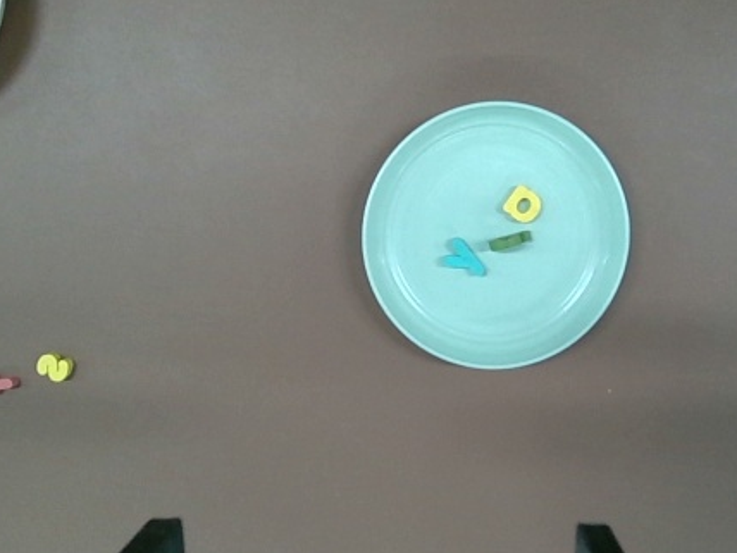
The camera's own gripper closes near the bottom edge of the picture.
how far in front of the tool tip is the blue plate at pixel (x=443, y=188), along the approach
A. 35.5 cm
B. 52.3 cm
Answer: A.
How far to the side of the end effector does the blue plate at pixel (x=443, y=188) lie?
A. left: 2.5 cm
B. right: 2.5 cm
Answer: B.
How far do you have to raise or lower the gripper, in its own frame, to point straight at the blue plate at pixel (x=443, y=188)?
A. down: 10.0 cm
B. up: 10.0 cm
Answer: B.
